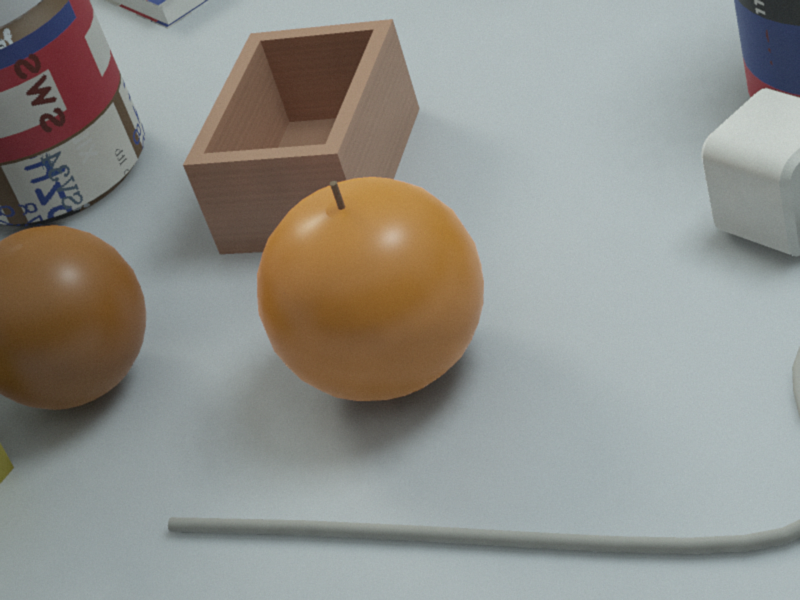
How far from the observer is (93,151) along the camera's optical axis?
73.0cm

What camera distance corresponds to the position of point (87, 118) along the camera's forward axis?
72.3 centimetres

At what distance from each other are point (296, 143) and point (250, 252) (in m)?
0.07

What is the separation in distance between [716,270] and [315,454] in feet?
0.51

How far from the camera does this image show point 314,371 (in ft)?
1.88

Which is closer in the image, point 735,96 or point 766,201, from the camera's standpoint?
point 766,201

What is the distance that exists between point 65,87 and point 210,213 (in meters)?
0.09

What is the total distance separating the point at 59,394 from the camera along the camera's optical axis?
61.5 cm

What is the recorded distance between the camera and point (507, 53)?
0.75 metres

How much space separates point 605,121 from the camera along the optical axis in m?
0.70

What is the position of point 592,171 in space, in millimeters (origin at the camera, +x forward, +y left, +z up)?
(674, -74, 50)

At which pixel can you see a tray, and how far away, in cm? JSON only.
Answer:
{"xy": [299, 110], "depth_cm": 74.6}

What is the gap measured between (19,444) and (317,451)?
119 mm

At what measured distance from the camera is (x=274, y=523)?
56.5 cm

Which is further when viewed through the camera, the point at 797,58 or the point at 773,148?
the point at 797,58

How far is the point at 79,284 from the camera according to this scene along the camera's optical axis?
1.987 feet

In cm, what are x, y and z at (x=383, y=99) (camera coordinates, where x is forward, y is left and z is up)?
(69.6, 0.7, 8.0)

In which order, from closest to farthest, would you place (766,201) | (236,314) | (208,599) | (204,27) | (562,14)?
(208,599) < (766,201) < (236,314) < (562,14) < (204,27)
